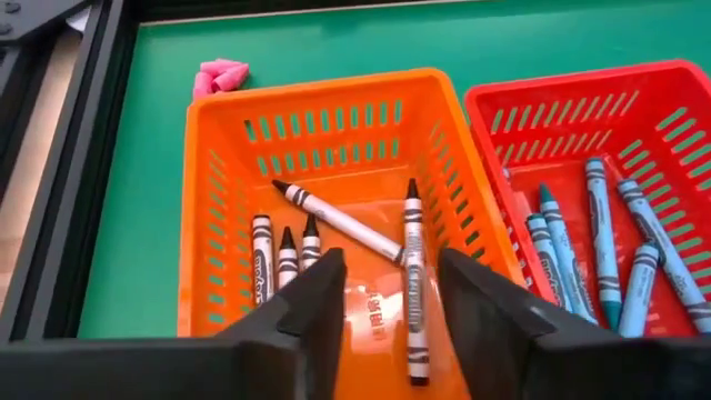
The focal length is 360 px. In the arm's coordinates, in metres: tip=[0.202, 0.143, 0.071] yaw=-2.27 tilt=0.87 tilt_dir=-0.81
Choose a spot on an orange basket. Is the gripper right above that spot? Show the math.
Orange basket: pixel (341, 137)
Going straight down, the gripper lands at: (362, 316)
Offset right in the picture ≈ -0.014 m
Offset up in the picture ≈ 0.079 m
Picture right, in the arm's axes = (cos(yaw), sin(yaw)) = (cos(-2.27), sin(-2.27)) = (-0.644, -0.765)
Picture up, in the arm's axes = (-sin(yaw), cos(yaw)) = (0.765, -0.644)
Move = offset right × picture right + offset up × picture up = -0.014 × (-0.644, -0.765) + 0.079 × (0.765, -0.644) = (0.069, -0.040) m
Target = tip + move = (0.202, 0.143) + (0.069, -0.040) = (0.271, 0.103) m
Distance to move = √(0.069² + (-0.040)²) = 0.080 m
Lined up (within 0.02 m)? 0.080 ≥ 0.02, so no
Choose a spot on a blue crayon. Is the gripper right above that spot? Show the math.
Blue crayon: pixel (690, 295)
Going straight down, the gripper lands at: (362, 316)
Offset right in the picture ≈ 0.152 m
Offset up in the picture ≈ 0.007 m
Picture right, in the arm's axes = (cos(yaw), sin(yaw)) = (cos(-2.27), sin(-2.27)) = (-0.644, -0.765)
Picture up, in the arm's axes = (-sin(yaw), cos(yaw)) = (0.765, -0.644)
Move = offset right × picture right + offset up × picture up = 0.152 × (-0.644, -0.765) + 0.007 × (0.765, -0.644) = (-0.093, -0.121) m
Target = tip + move = (0.202, 0.143) + (-0.093, -0.121) = (0.109, 0.022) m
Distance to move = √((-0.093)² + (-0.121)²) = 0.153 m
Lined up (within 0.02 m)? 0.153 ≥ 0.02, so no
